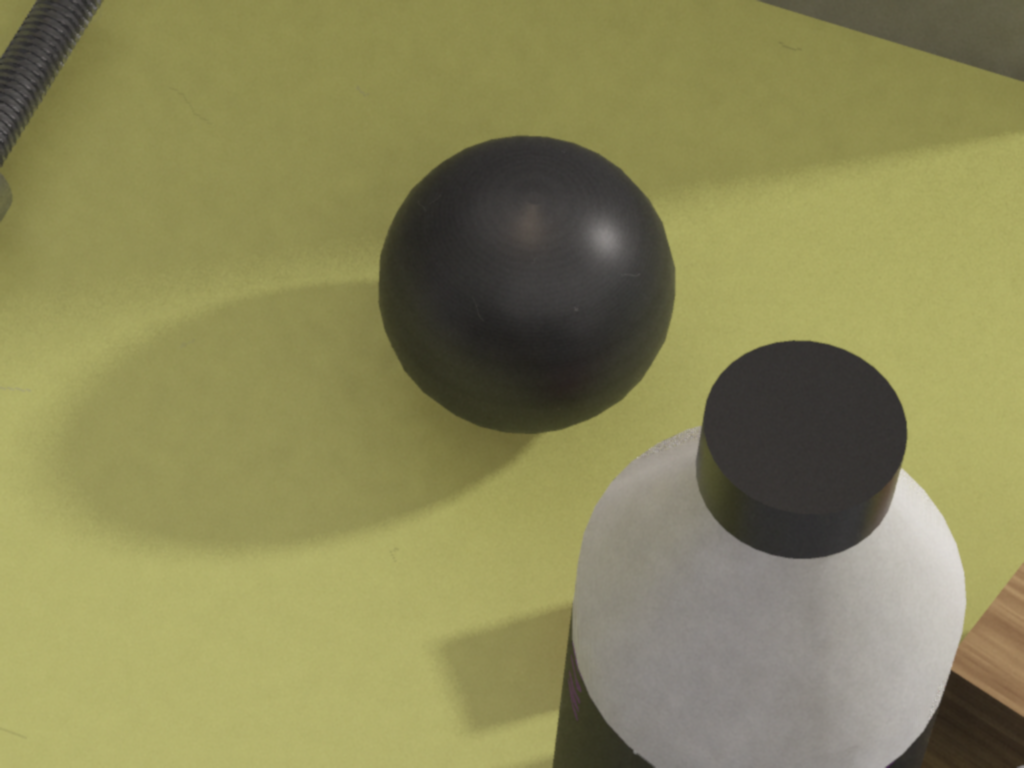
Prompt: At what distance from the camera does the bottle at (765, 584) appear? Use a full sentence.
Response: The camera is separated from the bottle at (765, 584) by 0.541 meters.

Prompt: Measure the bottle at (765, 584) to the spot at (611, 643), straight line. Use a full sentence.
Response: The real-world distance between the bottle at (765, 584) and the spot at (611, 643) is approximately 0.031 meters.

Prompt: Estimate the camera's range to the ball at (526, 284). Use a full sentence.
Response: Seen from the camera, the ball at (526, 284) lies at a depth of 0.665 meters.

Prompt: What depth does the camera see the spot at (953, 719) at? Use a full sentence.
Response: In camera coordinates, the spot at (953, 719) has a depth of 0.648 meters.

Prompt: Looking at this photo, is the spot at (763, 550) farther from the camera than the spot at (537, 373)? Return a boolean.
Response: False

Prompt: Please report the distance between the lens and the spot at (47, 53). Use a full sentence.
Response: Looking through the camera, the spot at (47, 53) is about 0.734 meters away.

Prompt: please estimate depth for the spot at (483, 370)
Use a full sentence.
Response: The spot at (483, 370) is at a depth of 0.672 meters.

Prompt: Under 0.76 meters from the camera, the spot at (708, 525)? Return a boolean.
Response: True

